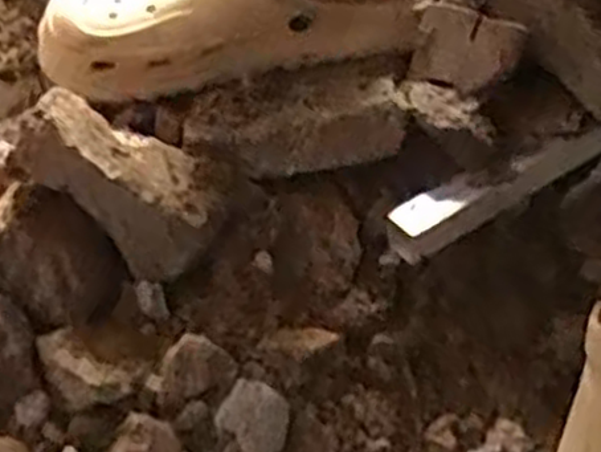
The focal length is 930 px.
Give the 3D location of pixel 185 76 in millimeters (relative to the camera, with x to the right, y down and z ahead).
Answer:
(-80, -104, 650)

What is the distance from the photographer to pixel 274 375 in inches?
21.52

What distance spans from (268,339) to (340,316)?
5.5 cm

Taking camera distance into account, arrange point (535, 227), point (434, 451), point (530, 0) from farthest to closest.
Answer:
point (535, 227) > point (530, 0) > point (434, 451)

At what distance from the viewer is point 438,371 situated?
23.61 inches

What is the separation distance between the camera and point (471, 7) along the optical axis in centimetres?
64.2

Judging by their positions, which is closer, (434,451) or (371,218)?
(434,451)

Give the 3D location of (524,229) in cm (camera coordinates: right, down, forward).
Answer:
(16.7, 0.3, 68.7)

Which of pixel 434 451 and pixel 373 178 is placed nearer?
pixel 434 451

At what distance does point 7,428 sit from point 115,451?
0.084 m

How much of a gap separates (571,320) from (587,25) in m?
0.194

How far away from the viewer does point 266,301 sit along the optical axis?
586 mm

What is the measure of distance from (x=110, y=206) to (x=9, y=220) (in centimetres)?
7.1

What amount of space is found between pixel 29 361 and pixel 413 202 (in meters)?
0.251

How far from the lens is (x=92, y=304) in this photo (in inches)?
23.56

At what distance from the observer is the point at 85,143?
0.563 m

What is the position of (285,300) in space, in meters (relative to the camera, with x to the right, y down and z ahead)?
(-0.009, 0.046, 0.590)

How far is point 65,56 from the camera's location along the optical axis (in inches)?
24.63

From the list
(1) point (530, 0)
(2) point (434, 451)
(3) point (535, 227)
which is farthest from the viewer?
(3) point (535, 227)

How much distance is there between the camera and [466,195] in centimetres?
60.5

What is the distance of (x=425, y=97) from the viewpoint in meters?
0.623

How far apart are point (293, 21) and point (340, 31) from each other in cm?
4.0
